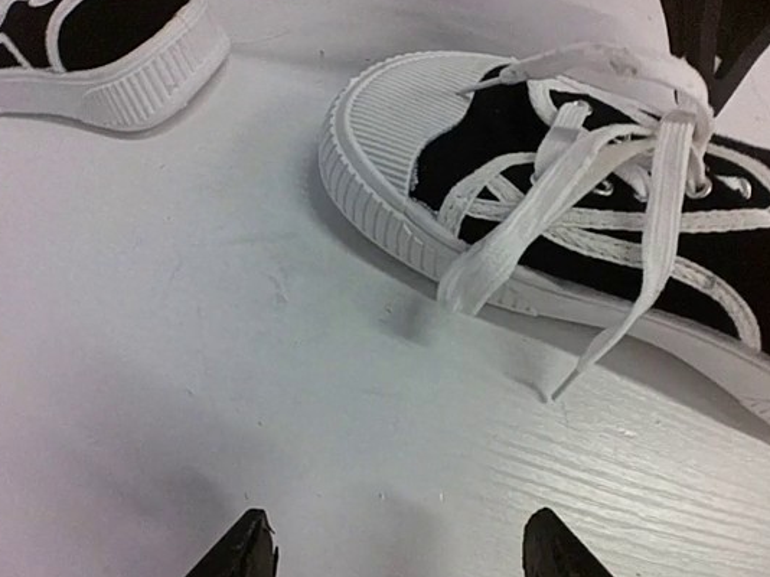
1. Please report the distance between the lens and the shoe at pixel column 550, row 195. Report lengths in centimeters.
Its depth is about 12.3 cm.
2. Which direction, left or right, aligns the end effector with the shoe at pixel column 550, row 195?
Right.
3. Vertically, in the gripper's view, how far is the shoe at pixel column 550, row 195 from the jaws' center line in centimeters?
Target offset 5.4 cm up.
